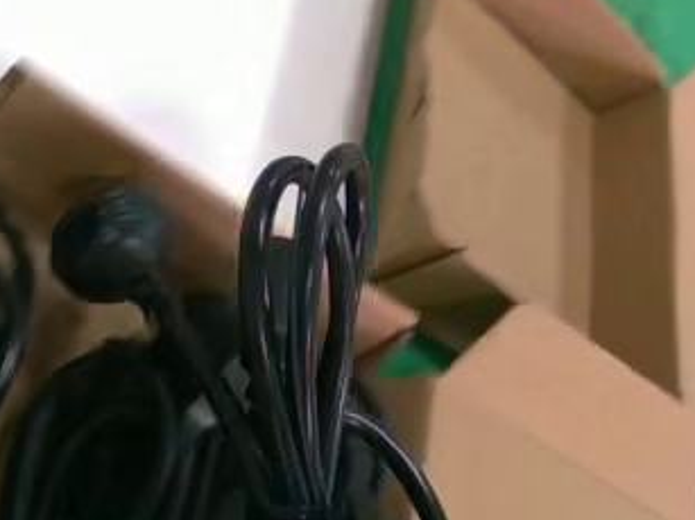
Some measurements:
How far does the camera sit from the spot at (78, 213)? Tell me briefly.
253 mm, roughly.

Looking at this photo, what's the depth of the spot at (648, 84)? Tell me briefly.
It's roughly 592 mm from the lens.

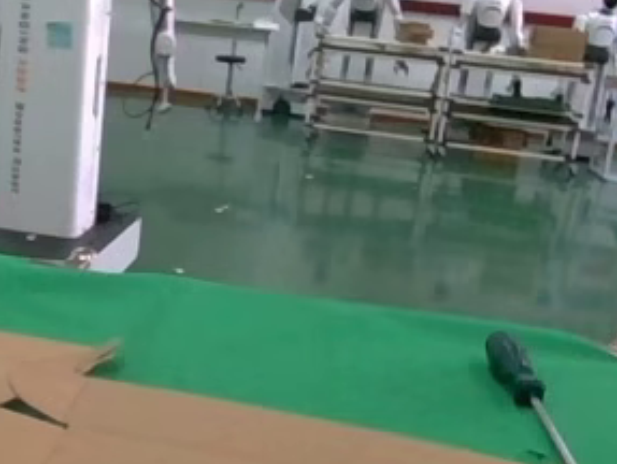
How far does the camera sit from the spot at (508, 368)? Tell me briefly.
678 mm, roughly.

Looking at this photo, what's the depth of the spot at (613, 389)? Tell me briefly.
It's roughly 708 mm from the lens.

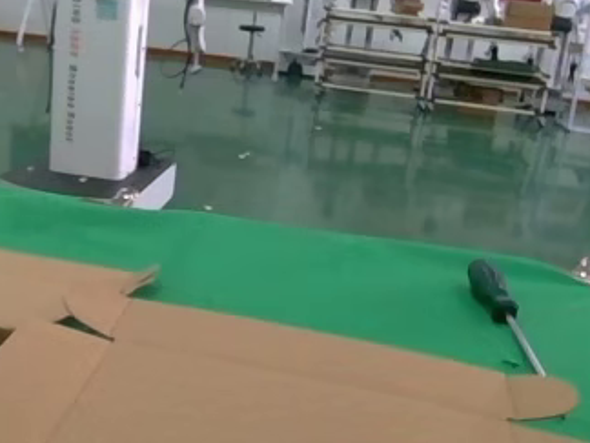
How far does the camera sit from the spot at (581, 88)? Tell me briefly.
6095 mm, roughly.

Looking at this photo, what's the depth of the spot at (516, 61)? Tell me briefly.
It's roughly 6005 mm from the lens.

